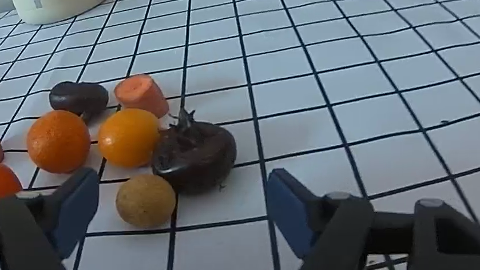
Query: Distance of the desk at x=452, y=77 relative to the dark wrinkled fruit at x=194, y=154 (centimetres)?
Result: approx 17.7 centimetres
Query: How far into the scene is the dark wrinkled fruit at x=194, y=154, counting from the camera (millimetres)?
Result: Maybe 207 millimetres.
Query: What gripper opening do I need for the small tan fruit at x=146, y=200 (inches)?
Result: Somewhere near 1.1 inches.
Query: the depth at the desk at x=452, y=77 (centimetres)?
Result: 24.0 centimetres or so.
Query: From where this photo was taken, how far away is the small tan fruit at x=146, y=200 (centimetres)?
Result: Approximately 19.0 centimetres.
